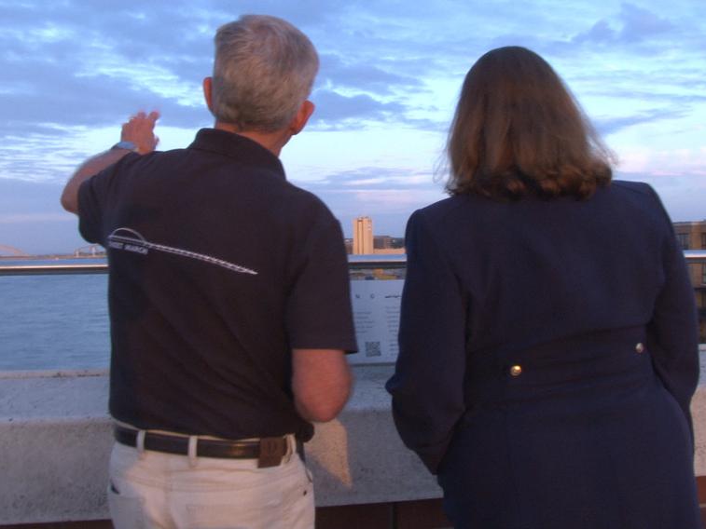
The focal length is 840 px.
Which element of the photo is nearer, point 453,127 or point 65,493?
point 453,127

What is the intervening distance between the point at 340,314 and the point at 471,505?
1.87 feet

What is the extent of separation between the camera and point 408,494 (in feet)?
9.81

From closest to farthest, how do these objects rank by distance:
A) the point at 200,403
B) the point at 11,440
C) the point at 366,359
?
the point at 200,403
the point at 11,440
the point at 366,359

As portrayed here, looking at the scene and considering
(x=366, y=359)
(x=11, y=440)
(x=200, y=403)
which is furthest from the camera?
(x=366, y=359)

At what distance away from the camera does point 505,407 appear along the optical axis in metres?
1.93

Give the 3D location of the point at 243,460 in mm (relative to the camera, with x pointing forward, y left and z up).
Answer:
(1890, 246, -442)

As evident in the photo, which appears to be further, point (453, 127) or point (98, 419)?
point (98, 419)

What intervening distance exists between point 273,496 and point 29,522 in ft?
4.18

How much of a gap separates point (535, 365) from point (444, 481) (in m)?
0.40

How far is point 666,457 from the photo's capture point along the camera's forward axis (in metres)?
1.97

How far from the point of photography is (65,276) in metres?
3.28

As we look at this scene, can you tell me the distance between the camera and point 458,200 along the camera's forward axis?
6.52 feet

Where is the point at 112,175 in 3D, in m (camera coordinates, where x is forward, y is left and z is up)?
(2.14, 0.61, 0.23)

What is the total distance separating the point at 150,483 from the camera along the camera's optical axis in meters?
1.92

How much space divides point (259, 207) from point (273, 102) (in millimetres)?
250

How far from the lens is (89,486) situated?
9.18 feet

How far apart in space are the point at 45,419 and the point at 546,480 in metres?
1.71

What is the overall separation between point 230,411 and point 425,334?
0.48 metres

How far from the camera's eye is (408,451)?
9.70ft

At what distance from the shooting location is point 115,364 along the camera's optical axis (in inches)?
80.3

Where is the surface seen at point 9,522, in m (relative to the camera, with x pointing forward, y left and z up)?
(2.78, 1.14, -0.86)

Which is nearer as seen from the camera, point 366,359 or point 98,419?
point 98,419
